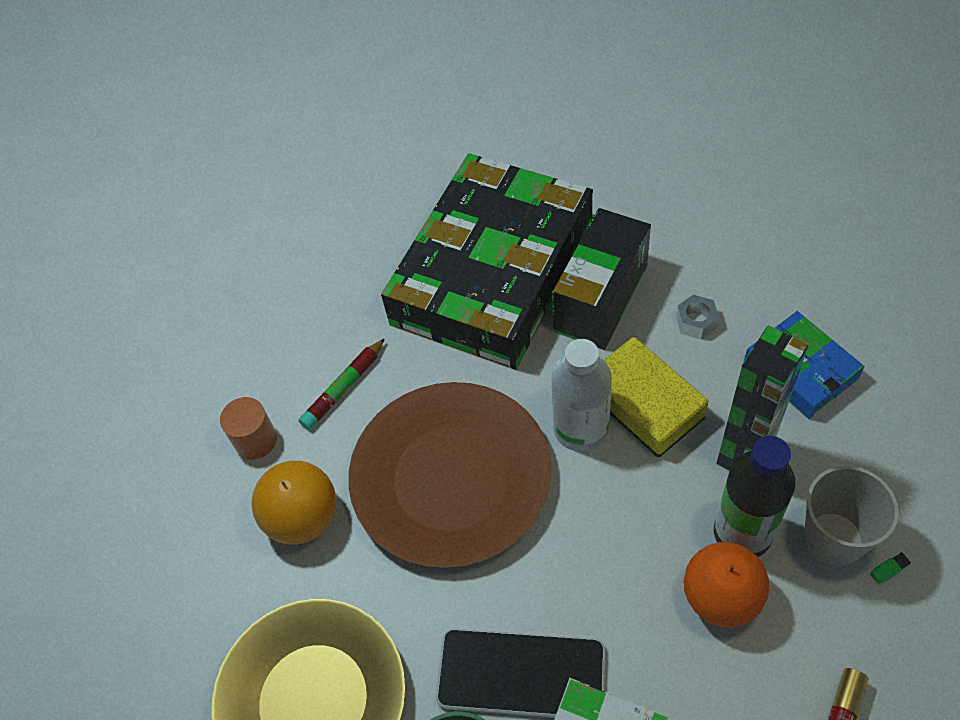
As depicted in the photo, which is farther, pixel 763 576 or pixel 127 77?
pixel 127 77

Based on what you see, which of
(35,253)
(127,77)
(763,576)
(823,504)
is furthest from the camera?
(127,77)

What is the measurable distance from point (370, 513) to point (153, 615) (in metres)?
0.223

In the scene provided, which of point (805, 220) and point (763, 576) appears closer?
point (763, 576)

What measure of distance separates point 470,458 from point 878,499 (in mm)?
379

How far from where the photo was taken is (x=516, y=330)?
3.328 feet

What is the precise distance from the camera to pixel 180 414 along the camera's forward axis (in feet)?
3.493

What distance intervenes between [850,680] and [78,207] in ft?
3.280

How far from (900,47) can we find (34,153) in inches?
43.43

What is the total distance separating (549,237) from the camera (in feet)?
3.523

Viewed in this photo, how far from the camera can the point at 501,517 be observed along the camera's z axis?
0.964m

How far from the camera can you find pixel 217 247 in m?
1.182

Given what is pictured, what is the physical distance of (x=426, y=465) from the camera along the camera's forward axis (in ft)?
3.297

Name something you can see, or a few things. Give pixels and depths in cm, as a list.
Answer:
- plug (890, 568): 90.6 cm
- sponge (652, 398): 98.7 cm

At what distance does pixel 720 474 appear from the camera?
0.978 m

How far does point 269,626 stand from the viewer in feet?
3.003

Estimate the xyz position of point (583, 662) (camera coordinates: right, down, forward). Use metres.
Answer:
(0.091, 0.265, 0.886)

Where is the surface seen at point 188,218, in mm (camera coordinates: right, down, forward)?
(-349, -170, 1210)
